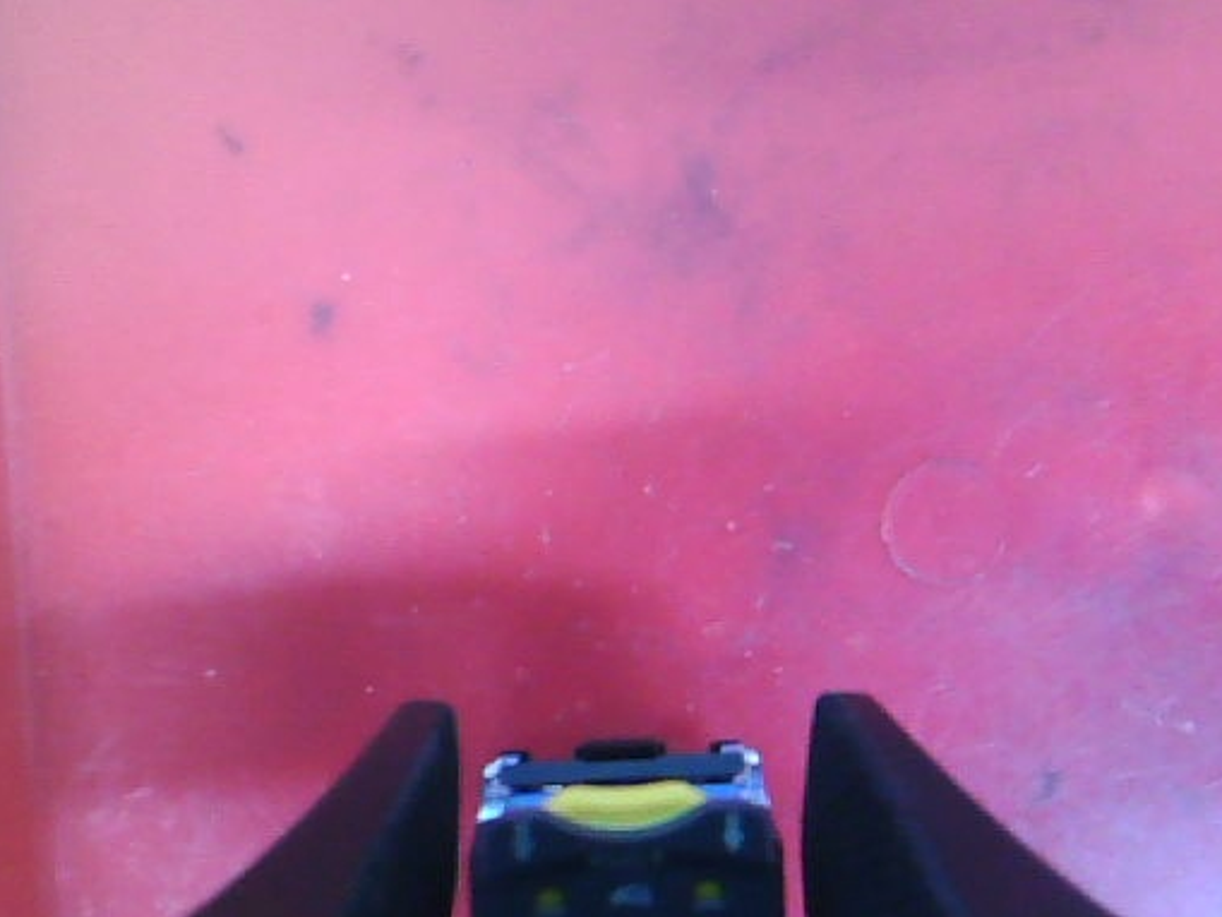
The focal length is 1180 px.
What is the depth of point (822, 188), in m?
0.151
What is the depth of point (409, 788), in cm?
9.5
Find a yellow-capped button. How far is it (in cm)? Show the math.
Location: (637, 805)
Opposite edges: (548, 810), (702, 802)
Size in the image = sqrt((702 - 548)^2 + (810 - 802)^2) = 154 px
True size: about 1.5 cm
Distance from the camera = focal length * true size / size in the image = 1180 * 1.5 / 154 = 11.5 cm
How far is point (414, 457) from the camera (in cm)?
14.9
